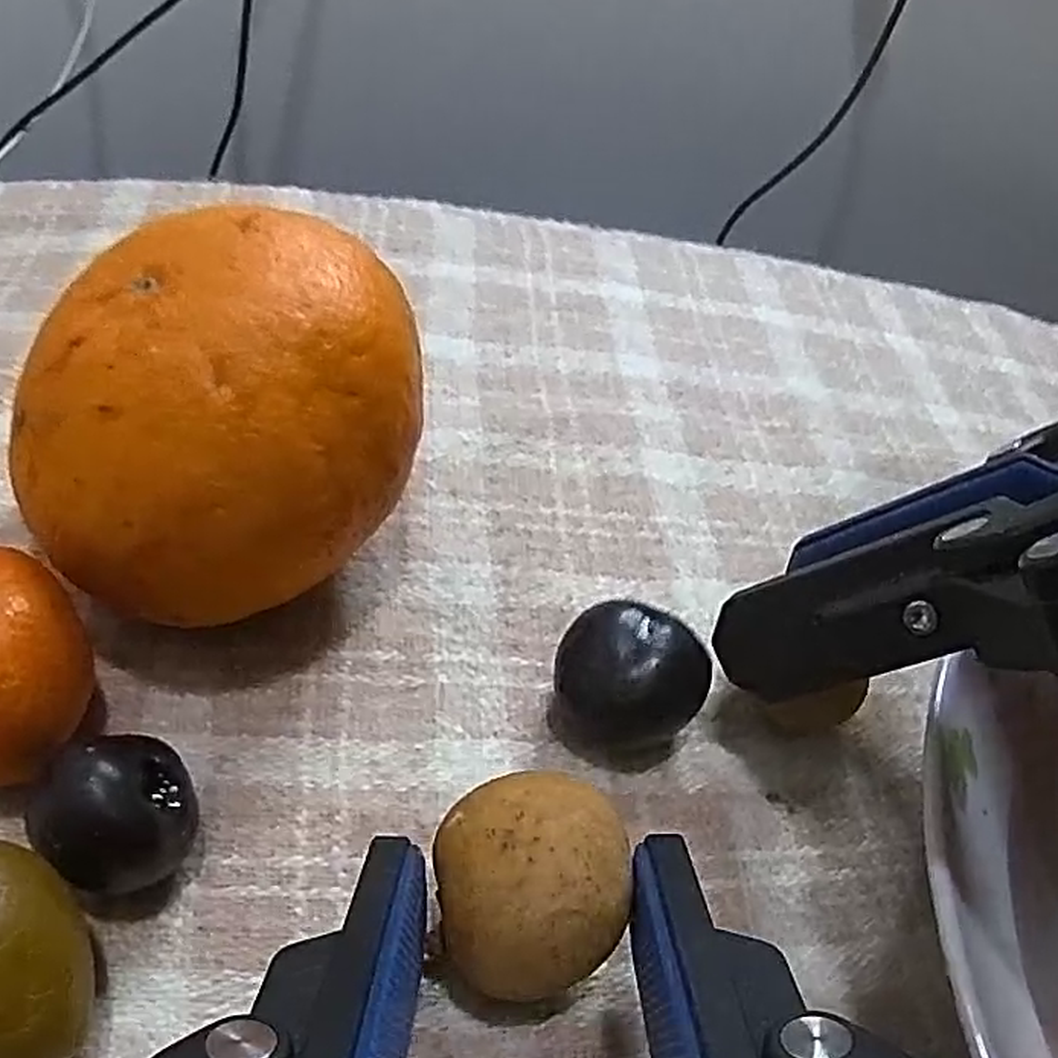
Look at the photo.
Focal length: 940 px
Name the wider object in real life: the large orange located at (220, 412) or the tan round fruit located at (532, 883).
Answer:
large orange
The location of the tan round fruit located at (532, 883): how do I move the large orange located at (220, 412) there, using the camera's left/right, up/down and forward/back? Report lengths in cm. Count left and down and forward as positive.
Answer:
(-4.2, 6.0, -1.1)
So in this shot, is the dark plum located at (112, 813) right or left of the floral plate located at (967, 830)?
Answer:
left
Quick one: is the large orange located at (220, 412) closer to the lens than the checked cloth located at (698, 342), or farther?
Answer:
closer
Is the floral plate located at (967, 830) found to the left or right of the checked cloth located at (698, 342) in this wrist-cam image?
Answer:
right
Looking at the picture, is the tan round fruit located at (532, 883) down or up from the checked cloth located at (698, 342)? Just say which.
Answer:
down
